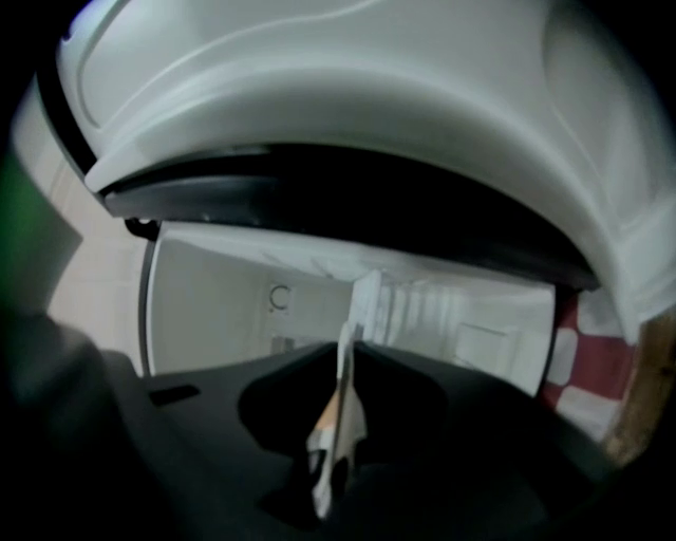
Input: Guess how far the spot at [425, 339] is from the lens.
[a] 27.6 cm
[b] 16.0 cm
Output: a
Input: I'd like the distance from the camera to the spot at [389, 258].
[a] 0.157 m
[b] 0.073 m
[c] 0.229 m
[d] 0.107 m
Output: d
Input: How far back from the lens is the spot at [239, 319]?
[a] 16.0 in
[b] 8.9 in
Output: b
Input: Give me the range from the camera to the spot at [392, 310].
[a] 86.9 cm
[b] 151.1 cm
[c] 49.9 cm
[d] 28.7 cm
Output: d
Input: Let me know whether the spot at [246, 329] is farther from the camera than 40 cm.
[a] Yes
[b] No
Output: b
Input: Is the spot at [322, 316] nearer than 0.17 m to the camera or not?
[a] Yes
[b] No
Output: b
